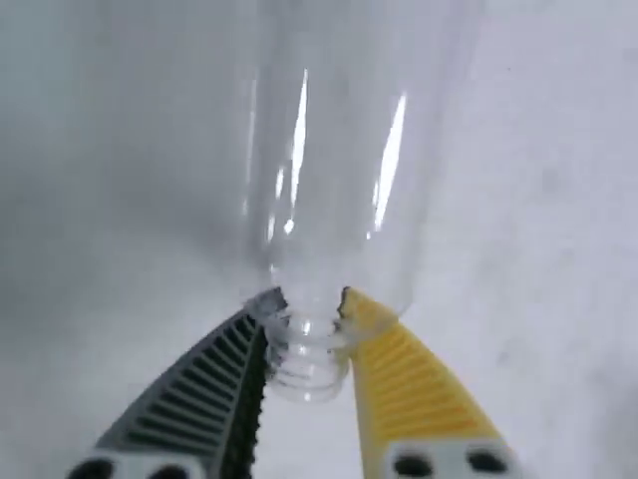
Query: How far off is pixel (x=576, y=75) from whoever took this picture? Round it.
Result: The distance between the lens and pixel (x=576, y=75) is 14 centimetres.
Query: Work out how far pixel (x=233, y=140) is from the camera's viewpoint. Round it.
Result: The range from the camera to pixel (x=233, y=140) is 13 centimetres.
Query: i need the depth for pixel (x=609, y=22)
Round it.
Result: Pixel (x=609, y=22) has a depth from the camera of 14 centimetres.
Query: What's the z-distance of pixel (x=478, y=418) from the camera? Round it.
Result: The photo places pixel (x=478, y=418) at a depth of 9 centimetres.
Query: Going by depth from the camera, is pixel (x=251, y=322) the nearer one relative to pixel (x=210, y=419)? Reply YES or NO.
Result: NO.
